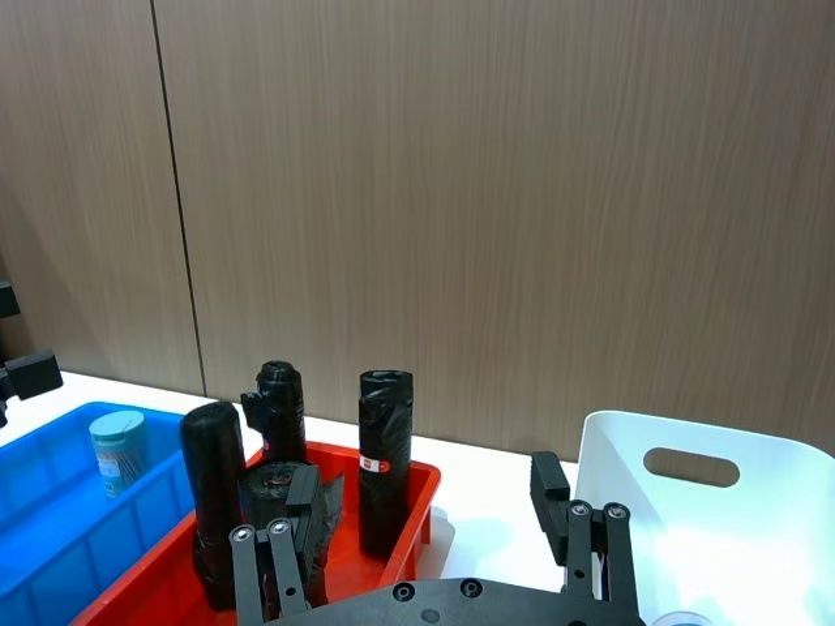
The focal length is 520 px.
**the black roll at (386,394), width**
4.1 cm.

**From where this photo was taken, how far away is the black roll at (386,394)?**
41.8 cm.

**How long does the black roll at (386,394) measure from end to end?**
16.3 cm.

